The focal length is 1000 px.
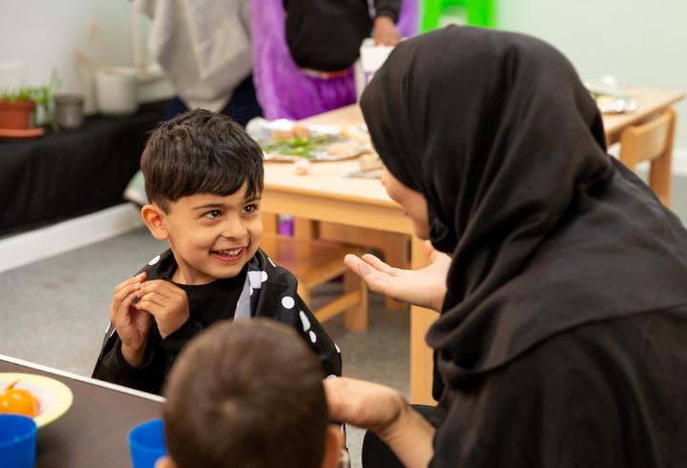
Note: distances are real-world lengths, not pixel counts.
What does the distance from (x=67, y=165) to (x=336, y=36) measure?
1380 mm

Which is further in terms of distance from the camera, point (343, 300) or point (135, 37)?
point (135, 37)

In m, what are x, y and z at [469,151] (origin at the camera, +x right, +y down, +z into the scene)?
(0.16, -0.11, 1.27)

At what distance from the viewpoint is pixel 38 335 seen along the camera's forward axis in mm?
3416

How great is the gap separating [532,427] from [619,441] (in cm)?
11

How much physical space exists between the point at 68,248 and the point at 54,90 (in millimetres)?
834

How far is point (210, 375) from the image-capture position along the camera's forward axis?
2.91 ft

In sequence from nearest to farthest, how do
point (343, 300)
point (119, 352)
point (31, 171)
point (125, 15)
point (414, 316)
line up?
point (119, 352) → point (414, 316) → point (343, 300) → point (31, 171) → point (125, 15)

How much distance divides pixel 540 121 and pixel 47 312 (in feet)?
9.05

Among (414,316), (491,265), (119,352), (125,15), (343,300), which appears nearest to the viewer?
(491,265)

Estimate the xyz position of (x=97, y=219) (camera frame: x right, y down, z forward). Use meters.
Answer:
(-1.10, -0.06, 4.48)

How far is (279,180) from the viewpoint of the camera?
2664 mm

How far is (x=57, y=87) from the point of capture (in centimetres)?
471

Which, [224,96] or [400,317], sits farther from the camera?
[224,96]

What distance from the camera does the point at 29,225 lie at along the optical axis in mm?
4227

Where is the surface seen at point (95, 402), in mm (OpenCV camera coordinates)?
(-343, 234, 1391)

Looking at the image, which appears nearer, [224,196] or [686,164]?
[224,196]

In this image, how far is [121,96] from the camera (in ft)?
15.6

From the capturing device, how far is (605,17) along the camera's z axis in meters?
5.38

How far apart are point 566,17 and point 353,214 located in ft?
10.9

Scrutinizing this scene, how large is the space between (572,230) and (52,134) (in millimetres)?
3473

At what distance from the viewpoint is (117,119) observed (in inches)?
185

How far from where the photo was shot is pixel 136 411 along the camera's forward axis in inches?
53.7
